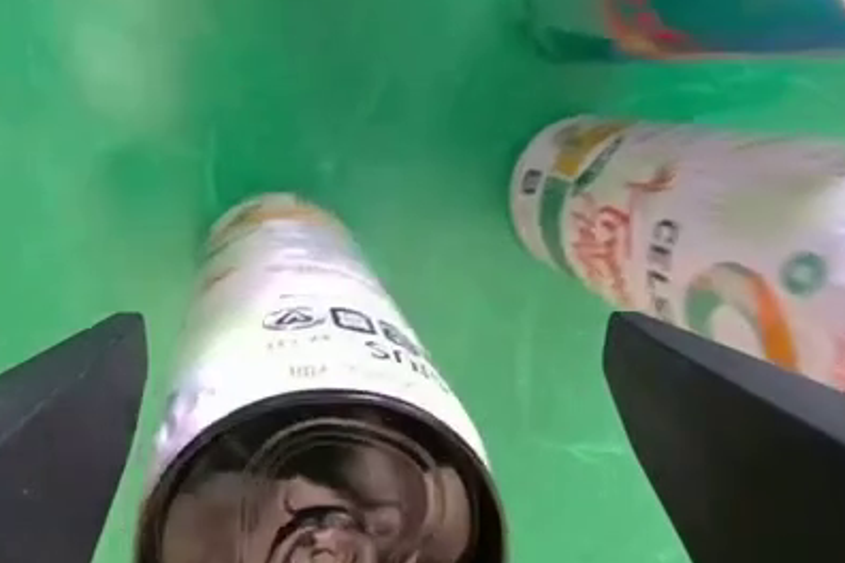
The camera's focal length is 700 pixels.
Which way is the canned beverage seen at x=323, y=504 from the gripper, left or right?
Left

